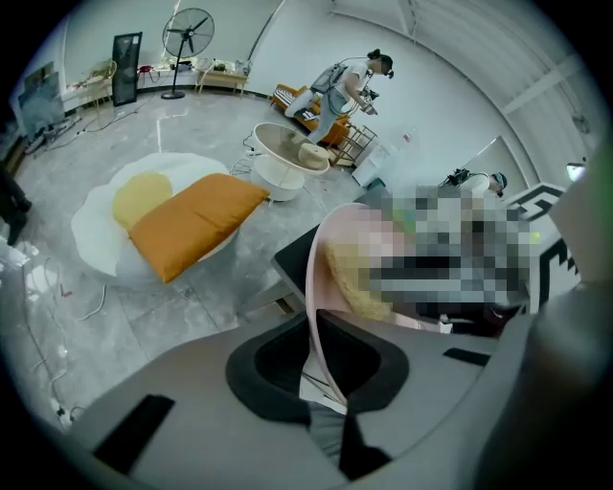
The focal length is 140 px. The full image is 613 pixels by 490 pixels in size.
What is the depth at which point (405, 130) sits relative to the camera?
63.59 inches

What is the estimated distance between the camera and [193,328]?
1.683ft

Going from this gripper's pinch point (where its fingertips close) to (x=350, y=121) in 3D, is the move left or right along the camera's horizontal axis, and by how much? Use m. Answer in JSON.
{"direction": "right", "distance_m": 0.787}

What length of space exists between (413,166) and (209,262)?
3.014 metres

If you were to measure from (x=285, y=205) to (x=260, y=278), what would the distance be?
66.7 centimetres

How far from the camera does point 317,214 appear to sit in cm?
136.9

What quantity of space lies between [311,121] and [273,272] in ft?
8.228

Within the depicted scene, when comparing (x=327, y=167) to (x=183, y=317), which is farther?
(x=327, y=167)

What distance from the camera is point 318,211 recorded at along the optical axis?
1395 millimetres

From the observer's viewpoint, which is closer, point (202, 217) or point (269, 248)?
point (202, 217)

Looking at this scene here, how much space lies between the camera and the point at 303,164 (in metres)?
0.830

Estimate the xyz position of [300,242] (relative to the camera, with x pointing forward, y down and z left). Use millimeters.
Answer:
(147, 0, 8)

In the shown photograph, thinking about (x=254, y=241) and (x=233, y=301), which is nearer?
(x=233, y=301)

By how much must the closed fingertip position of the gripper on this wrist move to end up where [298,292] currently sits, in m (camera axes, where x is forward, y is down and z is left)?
(0.014, -0.009, 0.017)

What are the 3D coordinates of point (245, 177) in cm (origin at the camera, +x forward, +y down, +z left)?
(109.4, -54.5, 52.5)

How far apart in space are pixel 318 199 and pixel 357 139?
1882mm

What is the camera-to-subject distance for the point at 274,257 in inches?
4.95

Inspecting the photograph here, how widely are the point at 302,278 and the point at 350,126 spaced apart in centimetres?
317.0

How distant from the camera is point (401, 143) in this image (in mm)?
1727

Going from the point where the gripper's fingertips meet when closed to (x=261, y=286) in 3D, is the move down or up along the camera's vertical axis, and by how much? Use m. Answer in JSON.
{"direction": "down", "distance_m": 0.205}

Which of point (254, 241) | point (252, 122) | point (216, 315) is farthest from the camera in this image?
point (252, 122)

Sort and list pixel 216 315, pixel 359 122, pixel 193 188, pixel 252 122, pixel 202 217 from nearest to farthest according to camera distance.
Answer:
1. pixel 202 217
2. pixel 193 188
3. pixel 216 315
4. pixel 252 122
5. pixel 359 122

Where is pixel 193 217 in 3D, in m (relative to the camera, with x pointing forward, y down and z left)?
(0.402, -0.082, 0.380)

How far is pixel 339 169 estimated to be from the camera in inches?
87.73

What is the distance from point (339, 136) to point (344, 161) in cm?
55.8

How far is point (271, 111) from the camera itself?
6.999 ft

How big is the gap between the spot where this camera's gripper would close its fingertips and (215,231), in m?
0.462
